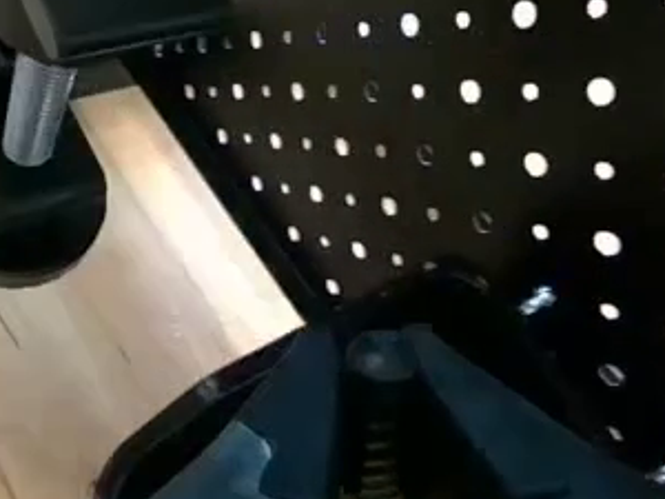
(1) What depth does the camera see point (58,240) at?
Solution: 155 mm
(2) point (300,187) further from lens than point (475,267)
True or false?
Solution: True
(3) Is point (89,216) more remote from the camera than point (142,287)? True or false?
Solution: False
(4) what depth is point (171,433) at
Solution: 140 mm
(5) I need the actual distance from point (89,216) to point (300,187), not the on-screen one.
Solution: 108 mm
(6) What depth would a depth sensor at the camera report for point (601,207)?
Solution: 170 mm
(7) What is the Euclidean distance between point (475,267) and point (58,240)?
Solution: 113 mm
